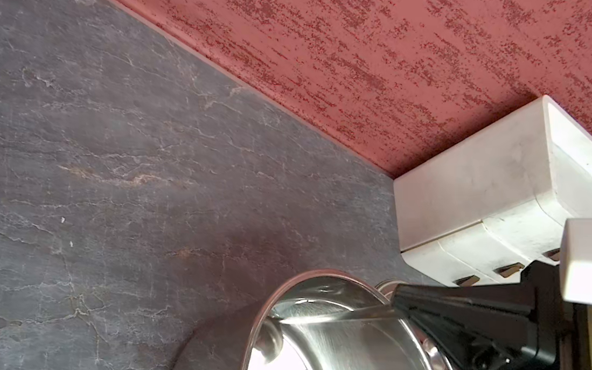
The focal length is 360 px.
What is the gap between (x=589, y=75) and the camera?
74.7 centimetres

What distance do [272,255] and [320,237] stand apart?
119 mm

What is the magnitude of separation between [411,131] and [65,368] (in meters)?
0.745

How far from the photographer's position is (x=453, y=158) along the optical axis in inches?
31.31

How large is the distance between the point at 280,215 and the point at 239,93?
22.6 cm

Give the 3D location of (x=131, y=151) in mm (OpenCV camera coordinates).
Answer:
(-225, -45, 469)

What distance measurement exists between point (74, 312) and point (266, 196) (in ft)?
1.124

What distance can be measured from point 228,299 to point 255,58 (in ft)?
1.390

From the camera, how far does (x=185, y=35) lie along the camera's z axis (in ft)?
2.116

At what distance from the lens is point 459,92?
0.764m

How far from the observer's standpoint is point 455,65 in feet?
2.369

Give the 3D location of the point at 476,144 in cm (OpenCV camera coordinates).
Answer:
(31.3, -6.3, 77.2)

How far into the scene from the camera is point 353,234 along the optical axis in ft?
2.346

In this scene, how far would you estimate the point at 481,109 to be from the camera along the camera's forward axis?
2.604 ft

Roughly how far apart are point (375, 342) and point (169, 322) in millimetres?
247

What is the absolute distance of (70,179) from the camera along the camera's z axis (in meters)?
0.394

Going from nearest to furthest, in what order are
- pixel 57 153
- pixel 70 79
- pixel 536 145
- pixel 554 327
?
pixel 554 327 → pixel 57 153 → pixel 70 79 → pixel 536 145

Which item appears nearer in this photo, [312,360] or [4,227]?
[4,227]

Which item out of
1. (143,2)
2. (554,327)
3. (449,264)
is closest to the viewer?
(554,327)

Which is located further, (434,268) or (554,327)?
(434,268)

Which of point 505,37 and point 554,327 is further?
point 505,37

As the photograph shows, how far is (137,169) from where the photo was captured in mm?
463

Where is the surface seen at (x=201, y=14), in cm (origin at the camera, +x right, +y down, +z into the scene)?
(-16.4, -26.9, 62.9)
